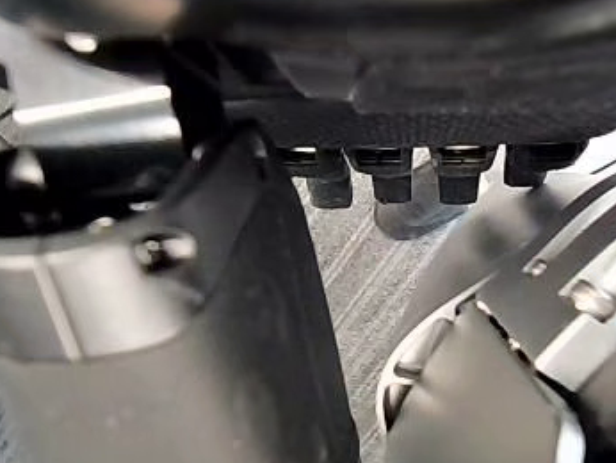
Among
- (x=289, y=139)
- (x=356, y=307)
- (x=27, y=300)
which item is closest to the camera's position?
(x=27, y=300)

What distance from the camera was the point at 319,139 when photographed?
0.09 m

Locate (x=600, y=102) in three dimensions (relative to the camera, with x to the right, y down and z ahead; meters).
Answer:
(0.032, -0.014, 0.057)

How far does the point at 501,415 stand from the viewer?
3.05 inches

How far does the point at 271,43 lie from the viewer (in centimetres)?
5.1

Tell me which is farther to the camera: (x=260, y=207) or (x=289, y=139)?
(x=289, y=139)

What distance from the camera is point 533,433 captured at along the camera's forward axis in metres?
0.07

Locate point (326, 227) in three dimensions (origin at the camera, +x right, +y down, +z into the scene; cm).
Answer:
(2.2, -0.4, 65.2)

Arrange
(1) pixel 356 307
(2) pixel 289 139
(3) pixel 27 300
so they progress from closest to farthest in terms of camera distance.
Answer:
(3) pixel 27 300
(2) pixel 289 139
(1) pixel 356 307

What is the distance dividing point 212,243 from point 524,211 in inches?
5.48

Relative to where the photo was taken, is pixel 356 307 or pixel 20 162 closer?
pixel 20 162

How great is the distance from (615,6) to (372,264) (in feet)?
1.98

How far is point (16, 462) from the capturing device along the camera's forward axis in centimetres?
77.0

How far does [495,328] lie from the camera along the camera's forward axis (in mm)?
107

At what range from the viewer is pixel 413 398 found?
3.92 inches

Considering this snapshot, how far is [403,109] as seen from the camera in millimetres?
63

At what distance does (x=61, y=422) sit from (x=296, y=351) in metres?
0.02

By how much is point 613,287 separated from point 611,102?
2.55 inches

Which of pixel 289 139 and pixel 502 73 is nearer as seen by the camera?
pixel 502 73

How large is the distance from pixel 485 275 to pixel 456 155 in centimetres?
4.2

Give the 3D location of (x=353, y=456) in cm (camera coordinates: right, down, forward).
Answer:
(0.6, 3.1, 7.0)

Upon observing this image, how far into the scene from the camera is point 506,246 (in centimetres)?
15.1
